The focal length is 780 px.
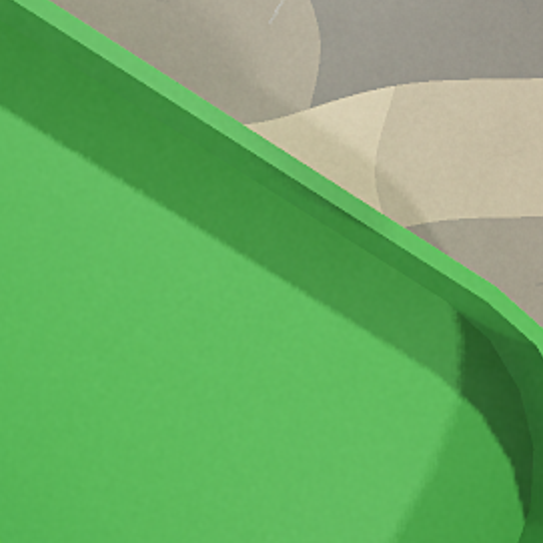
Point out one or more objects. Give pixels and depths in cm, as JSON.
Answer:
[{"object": "tray", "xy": [121, 385], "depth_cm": 16.9}]

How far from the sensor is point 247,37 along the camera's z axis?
7.06 inches

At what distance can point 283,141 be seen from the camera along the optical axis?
180mm

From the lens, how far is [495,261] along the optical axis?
190mm

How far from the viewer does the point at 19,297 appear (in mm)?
165

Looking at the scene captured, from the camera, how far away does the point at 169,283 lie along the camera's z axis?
17.1 centimetres

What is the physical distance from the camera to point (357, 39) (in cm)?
18.5
